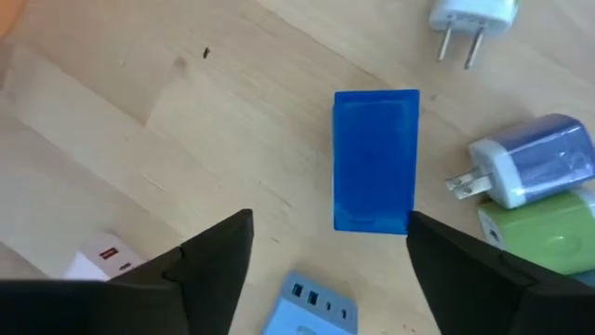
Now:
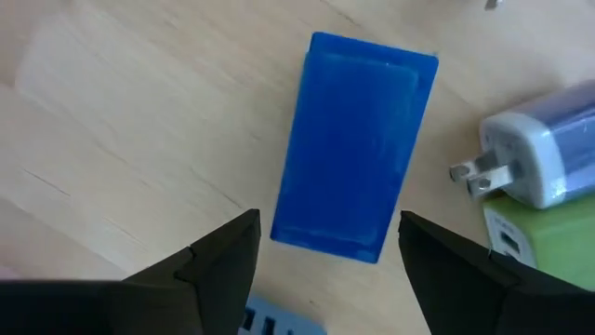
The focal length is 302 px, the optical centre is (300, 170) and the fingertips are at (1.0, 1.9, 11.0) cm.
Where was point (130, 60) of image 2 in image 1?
[221, 106]
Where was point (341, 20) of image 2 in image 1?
[362, 74]
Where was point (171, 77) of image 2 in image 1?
[247, 117]
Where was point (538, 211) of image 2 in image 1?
[510, 210]
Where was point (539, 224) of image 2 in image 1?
[509, 219]
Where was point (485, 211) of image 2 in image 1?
[479, 213]
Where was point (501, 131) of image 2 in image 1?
[478, 152]
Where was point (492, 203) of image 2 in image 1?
[483, 206]
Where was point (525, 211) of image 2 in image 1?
[503, 211]
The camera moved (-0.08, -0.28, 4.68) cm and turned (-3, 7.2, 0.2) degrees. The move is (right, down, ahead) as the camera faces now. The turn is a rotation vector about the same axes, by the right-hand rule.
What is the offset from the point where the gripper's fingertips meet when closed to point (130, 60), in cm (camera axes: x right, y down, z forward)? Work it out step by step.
Same point in image 1: (221, 106)
Lens distortion: small
With the camera's turn undone = (221, 106) rotated by (3, -7.2, -0.2) degrees = (177, 86)
Parallax in x = 177 − 130 = 47 px
Pixels from centre = 177 − 300 = -123 px
Depth = (focal length × move right − pixels from centre × move ahead) / parallax = (302 × (-0.08) − (-123) × 4.68) / 47 = (-24.16 − (-575.64)) / 47 = 551.48 / 47 = 11.7 cm
Right of the camera = (x − centre x) × depth / focal length = (130 − 300) × 11.7 / 302 = -6.6 cm
Down from the camera = (y − centre y) × depth / focal length = (60 − 170) × 11.7 / 302 = -4.3 cm
Offset = (right, down, depth) − fingertips = (-6.6, -4.3, 11.7) − (1.0, 1.9, 11.0) = (-7.6, -6.2, 0.7) cm
Is that point where the fingertips would close? no
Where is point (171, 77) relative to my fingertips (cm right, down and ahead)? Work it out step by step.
Same point in image 1: (247, 117)
Lens distortion: small
With the camera's turn undone = (247, 117) rotated by (3, -7.2, -0.2) degrees = (206, 99)
Parallax in x = 206 − 171 = 35 px
Pixels from centre = 206 − 300 = -94 px
Depth = (focal length × move right − pixels from centre × move ahead) / parallax = (302 × (-0.08) − (-94) × 4.68) / 35 = (-24.16 − (-439.92)) / 35 = 415.76 / 35 = 11.9 cm
Right of the camera = (x − centre x) × depth / focal length = (171 − 300) × 11.9 / 302 = -5.1 cm
Down from the camera = (y − centre y) × depth / focal length = (77 − 170) × 11.9 / 302 = -3.7 cm
Offset = (right, down, depth) − fingertips = (-5.1, -3.7, 11.9) − (1.0, 1.9, 11.0) = (-6.1, -5.6, 0.9) cm
Is that point where the fingertips would close? no
